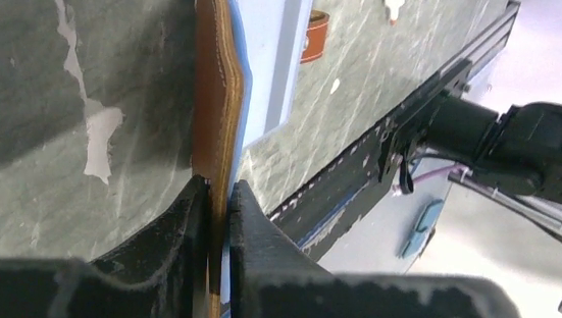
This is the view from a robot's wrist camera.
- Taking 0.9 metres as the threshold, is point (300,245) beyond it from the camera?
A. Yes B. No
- B. No
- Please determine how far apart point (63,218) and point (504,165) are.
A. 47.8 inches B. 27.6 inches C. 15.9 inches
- C. 15.9 inches
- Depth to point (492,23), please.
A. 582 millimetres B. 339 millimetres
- A. 582 millimetres
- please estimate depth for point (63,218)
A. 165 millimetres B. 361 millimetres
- A. 165 millimetres
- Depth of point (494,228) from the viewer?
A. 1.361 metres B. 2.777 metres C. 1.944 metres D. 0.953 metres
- D. 0.953 metres
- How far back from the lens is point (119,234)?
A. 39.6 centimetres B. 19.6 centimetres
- B. 19.6 centimetres
